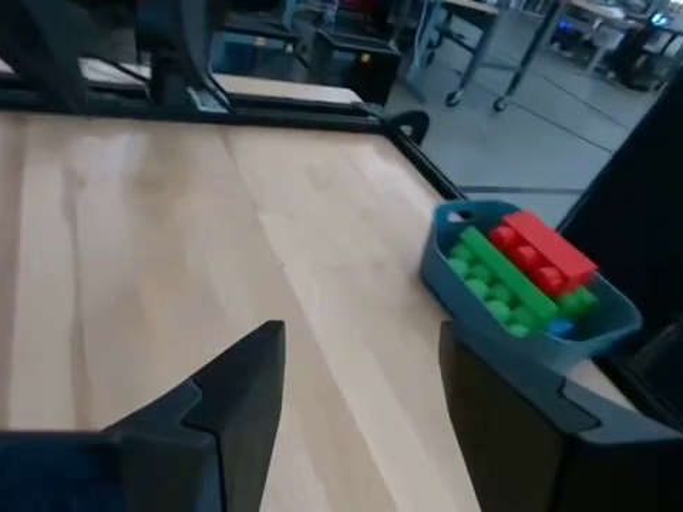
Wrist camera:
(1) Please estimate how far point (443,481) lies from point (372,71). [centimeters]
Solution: 257.5 centimeters.
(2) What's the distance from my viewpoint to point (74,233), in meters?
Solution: 0.431 meters.
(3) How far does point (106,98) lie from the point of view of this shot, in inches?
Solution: 23.6 inches.
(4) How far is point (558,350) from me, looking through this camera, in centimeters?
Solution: 42.4 centimeters.
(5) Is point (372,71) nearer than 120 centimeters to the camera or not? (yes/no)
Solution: No.
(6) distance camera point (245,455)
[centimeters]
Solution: 7.2 centimeters.
